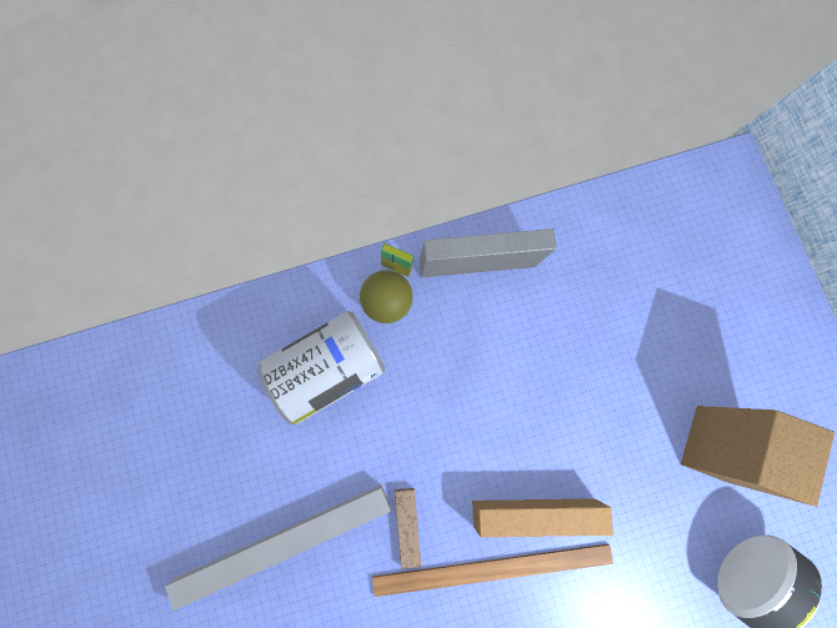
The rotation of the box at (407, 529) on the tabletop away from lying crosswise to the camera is 85°.
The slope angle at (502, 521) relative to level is 0°.
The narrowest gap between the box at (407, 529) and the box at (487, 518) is 58 mm.
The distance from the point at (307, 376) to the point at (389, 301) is 109 mm.
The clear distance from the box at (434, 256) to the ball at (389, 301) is 19 mm.
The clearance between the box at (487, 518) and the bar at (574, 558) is 20 mm.
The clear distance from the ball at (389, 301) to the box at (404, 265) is 7 mm.
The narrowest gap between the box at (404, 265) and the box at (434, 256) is 10 mm.
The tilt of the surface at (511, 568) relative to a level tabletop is 0°.
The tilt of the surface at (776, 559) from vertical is 0°.
